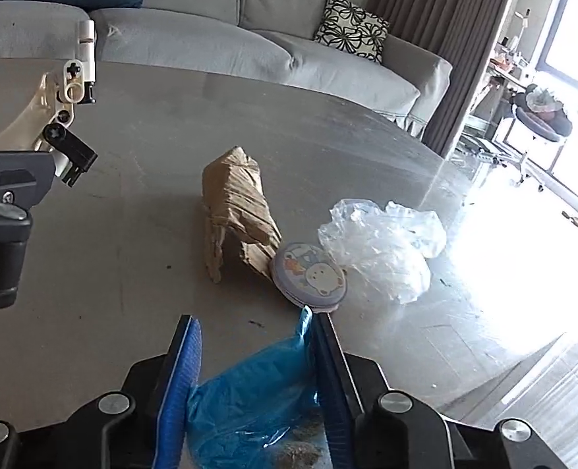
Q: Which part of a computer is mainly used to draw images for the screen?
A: The graphics processor (GPU)
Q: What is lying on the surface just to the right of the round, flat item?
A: Crumpled clear plastic
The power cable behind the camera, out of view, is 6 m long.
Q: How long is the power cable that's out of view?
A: The power cable is 6 m long.
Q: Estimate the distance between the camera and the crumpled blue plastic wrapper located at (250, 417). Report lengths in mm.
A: 93
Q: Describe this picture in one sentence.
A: A robot gripper's black fingers are at a piece of blue plastic on a grey surface, with crumpled brown paper, a round item and clear plastic further back, and a grey sofa and a bright window in the background.
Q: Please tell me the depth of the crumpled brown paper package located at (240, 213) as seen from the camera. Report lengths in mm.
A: 247
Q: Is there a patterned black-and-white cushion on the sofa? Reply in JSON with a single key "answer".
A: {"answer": "yes"}
